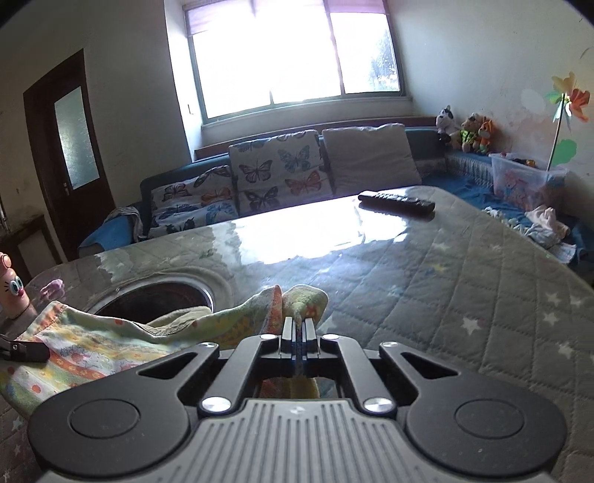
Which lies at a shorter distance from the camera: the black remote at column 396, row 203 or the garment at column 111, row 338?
The garment is in front.

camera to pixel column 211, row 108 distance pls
Around 233 cm.

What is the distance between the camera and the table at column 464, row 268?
Its depth is about 30 cm.

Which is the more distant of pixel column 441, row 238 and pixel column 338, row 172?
Pixel column 338, row 172, by depth.

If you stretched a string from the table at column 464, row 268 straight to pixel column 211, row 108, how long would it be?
About 271 cm.

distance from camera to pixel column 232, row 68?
About 217 cm from the camera.

